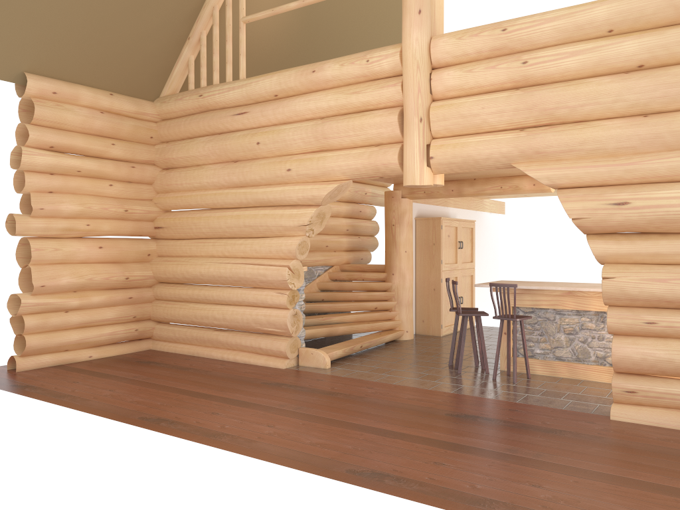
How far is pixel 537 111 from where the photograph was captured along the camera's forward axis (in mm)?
6675

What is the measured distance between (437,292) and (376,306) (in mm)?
1435

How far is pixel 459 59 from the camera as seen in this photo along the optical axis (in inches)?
287

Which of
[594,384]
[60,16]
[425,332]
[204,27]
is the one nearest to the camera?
[594,384]

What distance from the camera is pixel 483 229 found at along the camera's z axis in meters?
15.4

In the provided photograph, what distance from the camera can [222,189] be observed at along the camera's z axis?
9.60 m

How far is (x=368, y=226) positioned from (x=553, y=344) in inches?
218

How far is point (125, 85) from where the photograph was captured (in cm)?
988

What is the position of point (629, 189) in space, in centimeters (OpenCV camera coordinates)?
(303, -68, 615)

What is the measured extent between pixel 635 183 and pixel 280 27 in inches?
296

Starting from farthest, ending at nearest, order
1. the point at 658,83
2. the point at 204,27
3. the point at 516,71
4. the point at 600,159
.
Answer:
the point at 204,27 → the point at 516,71 → the point at 600,159 → the point at 658,83

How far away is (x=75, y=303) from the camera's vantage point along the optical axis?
926 cm

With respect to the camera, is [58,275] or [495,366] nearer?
[495,366]

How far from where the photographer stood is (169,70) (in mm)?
10260

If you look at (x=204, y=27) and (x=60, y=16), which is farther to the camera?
(x=204, y=27)

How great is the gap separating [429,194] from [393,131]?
3.57m

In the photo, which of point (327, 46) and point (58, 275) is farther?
point (327, 46)

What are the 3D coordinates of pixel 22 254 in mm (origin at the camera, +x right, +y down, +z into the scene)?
(-4890, -5, 9062)

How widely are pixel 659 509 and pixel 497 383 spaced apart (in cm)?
373

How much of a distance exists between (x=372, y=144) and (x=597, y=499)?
5.21 metres

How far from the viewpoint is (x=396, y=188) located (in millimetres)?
11436

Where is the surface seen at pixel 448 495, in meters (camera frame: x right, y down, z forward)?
(0.79, 1.76, 4.31)

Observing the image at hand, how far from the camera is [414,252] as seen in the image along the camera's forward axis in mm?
12175
